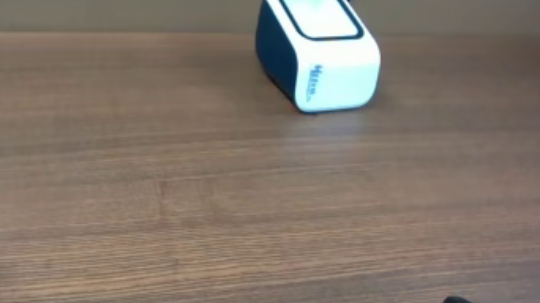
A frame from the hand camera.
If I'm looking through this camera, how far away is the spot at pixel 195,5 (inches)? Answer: 23.3 inches
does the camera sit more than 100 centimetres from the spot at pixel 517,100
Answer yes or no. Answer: No
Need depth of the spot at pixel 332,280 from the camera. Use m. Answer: 0.324 metres
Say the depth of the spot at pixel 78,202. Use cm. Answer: 33.3 centimetres
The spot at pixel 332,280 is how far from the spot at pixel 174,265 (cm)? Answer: 9.7 centimetres
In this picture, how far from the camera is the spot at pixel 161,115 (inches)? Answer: 17.4 inches
